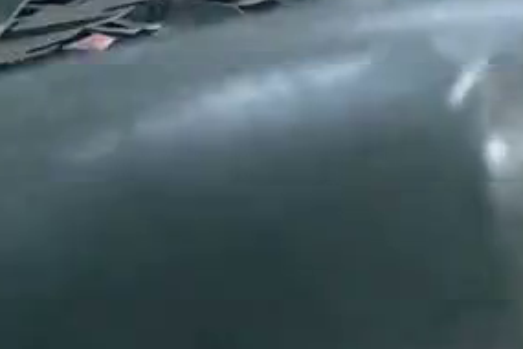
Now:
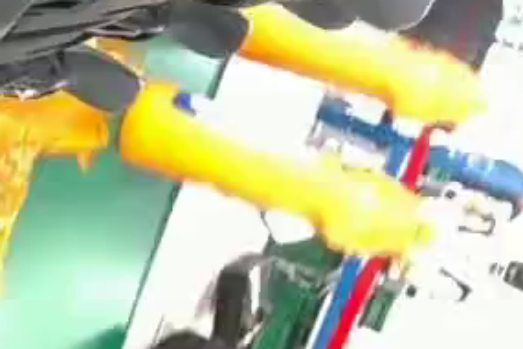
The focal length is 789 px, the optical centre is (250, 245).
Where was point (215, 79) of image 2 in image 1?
hidden
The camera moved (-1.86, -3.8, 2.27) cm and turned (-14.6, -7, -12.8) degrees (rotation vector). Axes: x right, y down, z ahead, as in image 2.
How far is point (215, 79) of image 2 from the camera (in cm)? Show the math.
In image 1: hidden, so can't triangulate
Depth ≈ 82.4 cm
